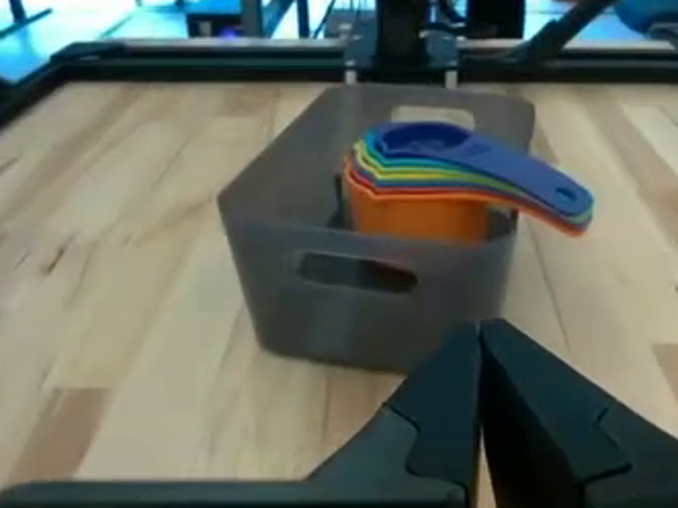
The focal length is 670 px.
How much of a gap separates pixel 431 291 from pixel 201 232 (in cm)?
20.4

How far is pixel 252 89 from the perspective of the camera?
0.723 metres

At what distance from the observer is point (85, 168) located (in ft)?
1.778

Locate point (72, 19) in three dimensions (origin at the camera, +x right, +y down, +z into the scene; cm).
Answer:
(-139.7, -124.4, 363.4)

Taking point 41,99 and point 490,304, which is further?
point 41,99

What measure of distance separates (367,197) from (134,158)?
0.894ft

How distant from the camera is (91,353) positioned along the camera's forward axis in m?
0.342

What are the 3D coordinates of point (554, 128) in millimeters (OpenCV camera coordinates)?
(201, -118, 599)

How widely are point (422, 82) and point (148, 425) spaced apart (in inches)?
20.26

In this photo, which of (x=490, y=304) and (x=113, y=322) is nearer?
(x=490, y=304)

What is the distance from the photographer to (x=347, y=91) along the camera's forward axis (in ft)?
1.465

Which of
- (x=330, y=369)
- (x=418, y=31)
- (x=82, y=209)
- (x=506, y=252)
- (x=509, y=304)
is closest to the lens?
(x=506, y=252)

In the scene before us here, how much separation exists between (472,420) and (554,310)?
306mm

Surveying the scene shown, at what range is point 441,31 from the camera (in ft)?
2.417

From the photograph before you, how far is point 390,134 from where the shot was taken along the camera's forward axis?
15.19 inches

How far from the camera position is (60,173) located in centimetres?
53.5

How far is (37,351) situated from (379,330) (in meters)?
0.172

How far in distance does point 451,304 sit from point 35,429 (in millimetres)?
186

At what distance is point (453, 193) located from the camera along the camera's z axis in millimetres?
337

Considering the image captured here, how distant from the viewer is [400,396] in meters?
0.077

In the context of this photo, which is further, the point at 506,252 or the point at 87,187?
the point at 87,187

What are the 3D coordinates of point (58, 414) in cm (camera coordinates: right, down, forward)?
(-12.1, 7.0, 30.6)

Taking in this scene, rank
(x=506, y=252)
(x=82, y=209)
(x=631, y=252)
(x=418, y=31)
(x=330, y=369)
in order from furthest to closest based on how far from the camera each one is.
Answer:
(x=418, y=31) → (x=82, y=209) → (x=631, y=252) → (x=330, y=369) → (x=506, y=252)
